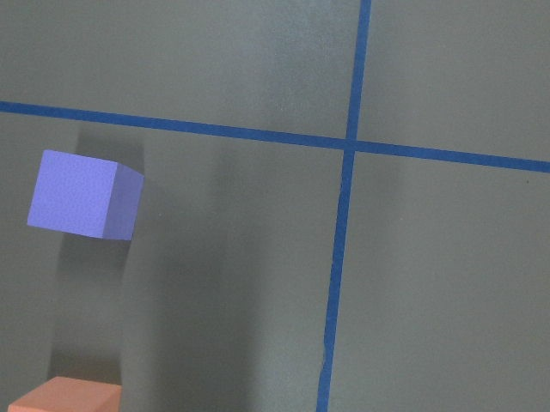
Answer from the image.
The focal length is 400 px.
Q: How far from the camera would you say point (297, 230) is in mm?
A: 366mm
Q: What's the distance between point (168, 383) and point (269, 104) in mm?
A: 273mm
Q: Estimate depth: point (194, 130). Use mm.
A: 376mm
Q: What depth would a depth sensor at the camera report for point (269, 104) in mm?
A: 378mm
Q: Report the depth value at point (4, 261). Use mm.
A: 367mm
